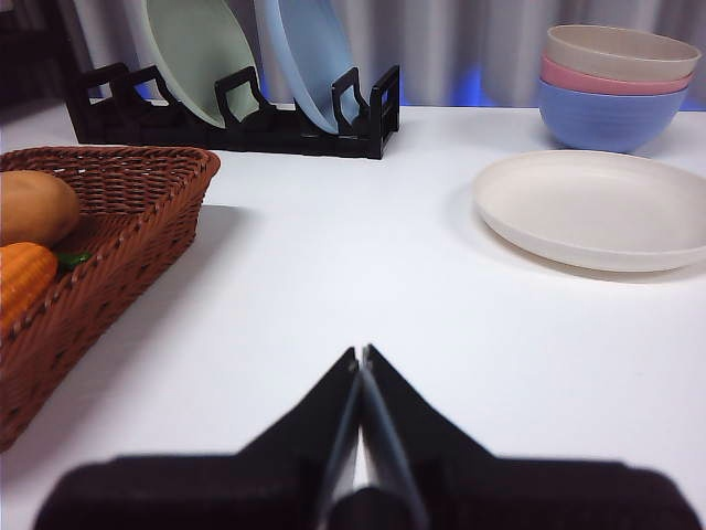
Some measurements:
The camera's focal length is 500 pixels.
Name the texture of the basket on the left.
Woven, like wicker
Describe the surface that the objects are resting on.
The objects are on a smooth white tabletop.
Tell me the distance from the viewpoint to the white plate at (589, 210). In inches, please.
Estimated at 16.8 inches.
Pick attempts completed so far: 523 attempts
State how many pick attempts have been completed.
523 attempts
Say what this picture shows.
A dark gripper points across a white table holding a brown basket of produce, a black rack with two plates, a stack of bowls and an off-white plate.
